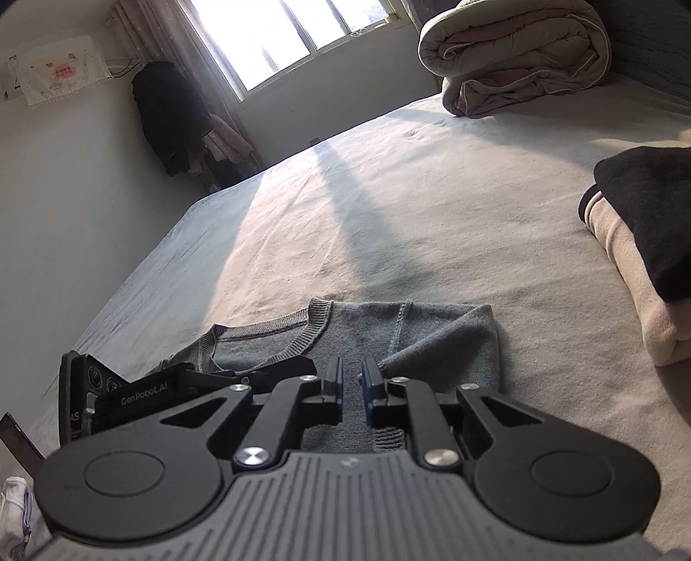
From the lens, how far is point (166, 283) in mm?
763

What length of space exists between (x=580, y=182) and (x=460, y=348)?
0.837ft

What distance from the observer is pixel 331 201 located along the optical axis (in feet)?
1.96

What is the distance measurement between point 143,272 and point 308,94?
5.555ft

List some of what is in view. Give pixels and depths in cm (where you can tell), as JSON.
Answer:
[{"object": "sweater", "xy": [405, 336]}, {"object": "rolled duvet", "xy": [518, 56], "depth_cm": 51.8}]

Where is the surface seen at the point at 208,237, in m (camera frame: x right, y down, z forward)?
(-0.422, -0.148, 0.909)

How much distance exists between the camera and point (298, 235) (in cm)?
53.6

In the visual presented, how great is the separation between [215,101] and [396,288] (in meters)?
2.48

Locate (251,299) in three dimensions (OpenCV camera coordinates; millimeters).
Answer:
(-134, 18, 436)

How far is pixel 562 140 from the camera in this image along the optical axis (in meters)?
0.36

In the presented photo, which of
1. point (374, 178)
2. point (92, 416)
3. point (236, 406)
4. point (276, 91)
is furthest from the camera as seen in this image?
point (276, 91)

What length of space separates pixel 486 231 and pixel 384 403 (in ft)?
0.85

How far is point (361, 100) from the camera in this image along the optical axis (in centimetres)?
198.3

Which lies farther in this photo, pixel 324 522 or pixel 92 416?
pixel 92 416

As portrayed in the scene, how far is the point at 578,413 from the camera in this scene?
13.7 cm

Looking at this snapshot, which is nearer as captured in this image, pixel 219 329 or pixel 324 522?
pixel 324 522

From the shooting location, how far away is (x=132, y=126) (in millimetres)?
1823

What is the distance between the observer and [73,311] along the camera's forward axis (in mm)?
1323
